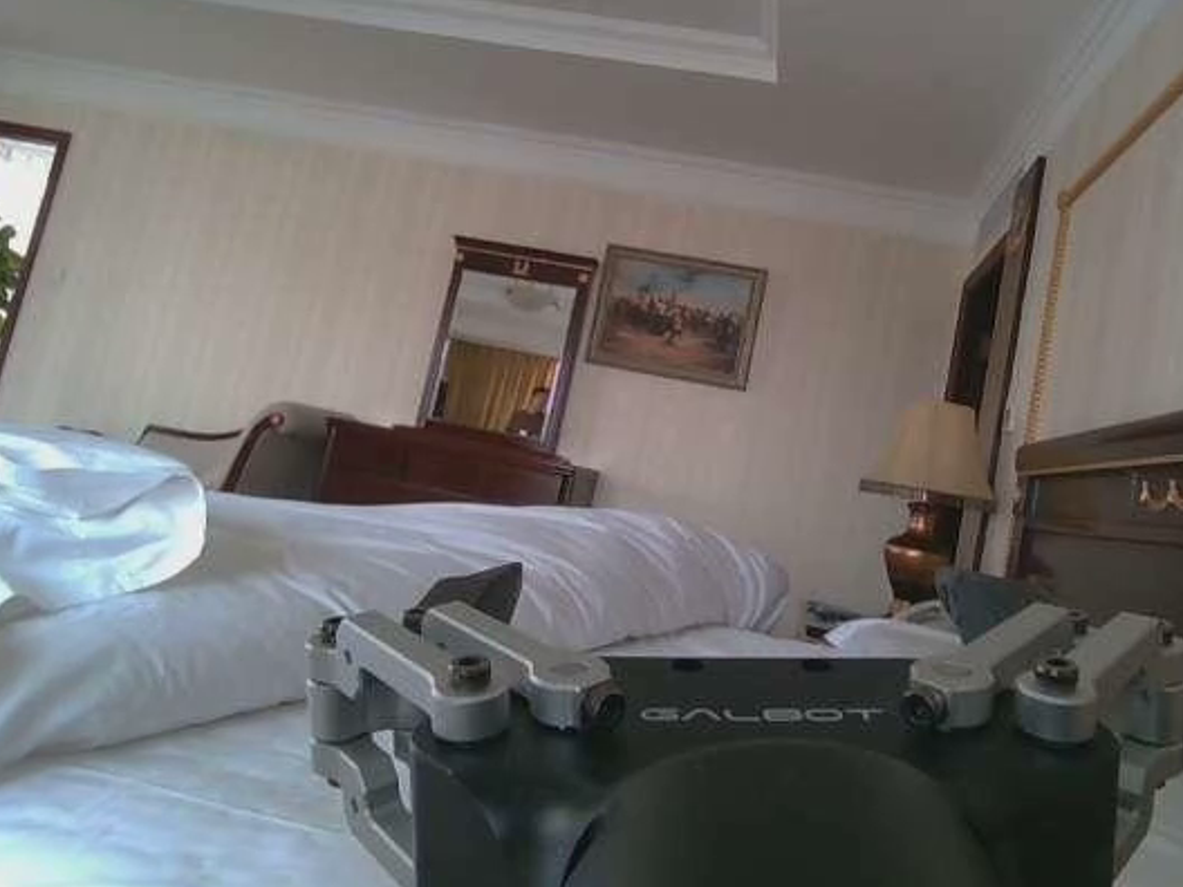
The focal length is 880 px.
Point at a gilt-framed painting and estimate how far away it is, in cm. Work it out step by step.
Pixel: (673, 312)
Edge pixels: (596, 304), (755, 330)
Size in pixels = sqrt((755 - 596)^2 + (330 - 304)^2) = 161 px
Actual size ≈ 79.3 cm
Distance from the camera = focal length * actual size / size in pixels = 880 * 79.3 / 161 = 433.4 cm
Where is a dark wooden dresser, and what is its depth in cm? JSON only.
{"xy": [455, 471], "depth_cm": 382.3}
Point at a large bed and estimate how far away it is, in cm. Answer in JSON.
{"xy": [187, 823], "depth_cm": 68.6}
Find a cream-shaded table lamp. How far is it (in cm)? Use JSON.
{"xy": [928, 487], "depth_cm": 269.9}
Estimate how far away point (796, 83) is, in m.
3.383
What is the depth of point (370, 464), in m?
3.864
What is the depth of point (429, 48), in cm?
368.8
